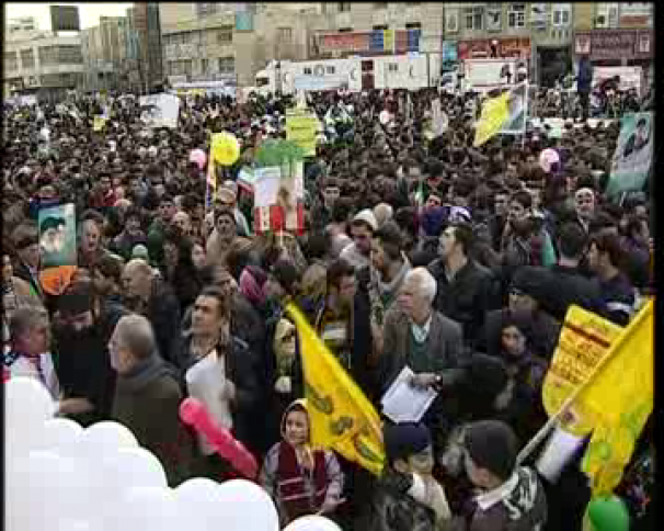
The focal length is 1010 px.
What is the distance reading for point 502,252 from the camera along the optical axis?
6.05m

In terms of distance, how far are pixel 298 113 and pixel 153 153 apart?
4125mm

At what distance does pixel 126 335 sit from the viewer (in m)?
3.68

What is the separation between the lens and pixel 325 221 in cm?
800

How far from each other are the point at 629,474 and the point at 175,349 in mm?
2500

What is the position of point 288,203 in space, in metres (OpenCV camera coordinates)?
(-0.29, -0.42, 6.85)

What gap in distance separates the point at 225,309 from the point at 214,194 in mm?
3899

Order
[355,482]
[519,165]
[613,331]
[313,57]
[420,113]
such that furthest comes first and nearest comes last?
[313,57] → [420,113] → [519,165] → [355,482] → [613,331]

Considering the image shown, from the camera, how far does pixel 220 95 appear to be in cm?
2722

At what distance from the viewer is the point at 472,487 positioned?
3.43 meters

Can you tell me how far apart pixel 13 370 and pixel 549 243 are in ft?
10.4

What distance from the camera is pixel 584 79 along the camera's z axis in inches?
781

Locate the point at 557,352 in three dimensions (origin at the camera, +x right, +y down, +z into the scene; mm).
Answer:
(751, 290, 3373)

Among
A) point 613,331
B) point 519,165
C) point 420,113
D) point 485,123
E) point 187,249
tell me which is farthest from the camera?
point 420,113

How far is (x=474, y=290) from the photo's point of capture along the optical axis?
5.05m

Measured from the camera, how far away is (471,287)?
16.6 feet

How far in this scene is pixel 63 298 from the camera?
15.1ft

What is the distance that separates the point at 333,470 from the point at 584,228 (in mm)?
3065

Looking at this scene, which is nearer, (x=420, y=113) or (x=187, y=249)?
(x=187, y=249)

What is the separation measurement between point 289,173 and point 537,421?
3.94 m

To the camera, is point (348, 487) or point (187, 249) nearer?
point (348, 487)

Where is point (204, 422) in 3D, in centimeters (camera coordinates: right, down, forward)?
(-45, 55, 357)

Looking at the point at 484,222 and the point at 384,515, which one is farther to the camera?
the point at 484,222
